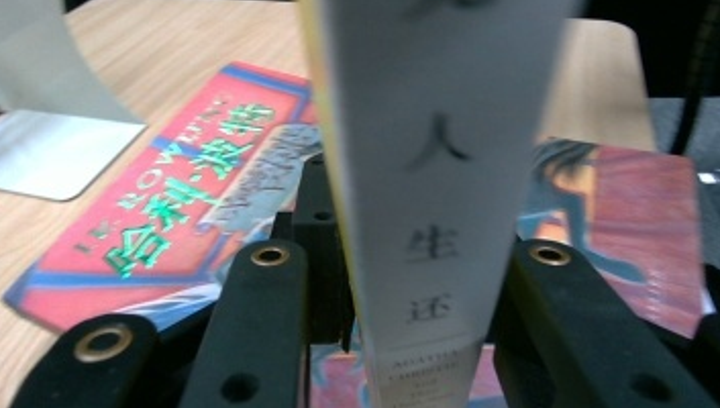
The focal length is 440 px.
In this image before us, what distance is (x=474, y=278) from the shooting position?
0.059m

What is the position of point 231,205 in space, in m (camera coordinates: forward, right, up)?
(0.196, -0.057, 0.000)

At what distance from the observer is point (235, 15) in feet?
1.532

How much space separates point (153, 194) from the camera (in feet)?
0.660

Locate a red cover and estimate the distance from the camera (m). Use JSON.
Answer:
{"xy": [174, 209], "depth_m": 0.196}

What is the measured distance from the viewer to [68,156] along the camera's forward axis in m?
0.313

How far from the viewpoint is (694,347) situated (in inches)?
2.52

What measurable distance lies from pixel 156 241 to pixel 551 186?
171 millimetres

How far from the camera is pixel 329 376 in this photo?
5.67 inches

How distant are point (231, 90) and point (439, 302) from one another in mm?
216

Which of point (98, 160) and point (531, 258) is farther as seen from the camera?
point (98, 160)

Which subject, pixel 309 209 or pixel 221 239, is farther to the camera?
pixel 221 239

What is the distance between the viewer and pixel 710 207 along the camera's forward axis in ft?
3.427

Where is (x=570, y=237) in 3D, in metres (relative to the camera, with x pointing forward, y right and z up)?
(0.174, 0.082, -0.013)

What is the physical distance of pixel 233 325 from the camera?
60 mm

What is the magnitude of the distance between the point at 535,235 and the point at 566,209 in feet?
0.062

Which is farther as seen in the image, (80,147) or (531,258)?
(80,147)

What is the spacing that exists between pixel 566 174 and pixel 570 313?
14.8 cm
